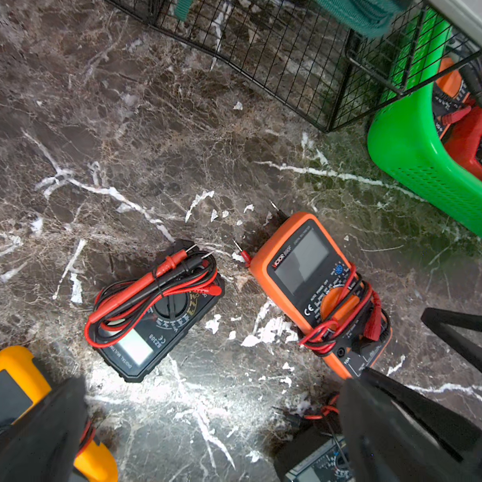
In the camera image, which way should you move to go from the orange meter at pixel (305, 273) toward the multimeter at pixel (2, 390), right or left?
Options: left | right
left
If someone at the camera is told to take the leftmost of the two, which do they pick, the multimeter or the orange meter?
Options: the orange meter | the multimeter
the multimeter
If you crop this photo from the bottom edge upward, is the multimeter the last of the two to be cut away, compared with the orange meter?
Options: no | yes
no
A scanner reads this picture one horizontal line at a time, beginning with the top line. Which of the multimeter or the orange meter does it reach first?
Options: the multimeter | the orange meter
the orange meter
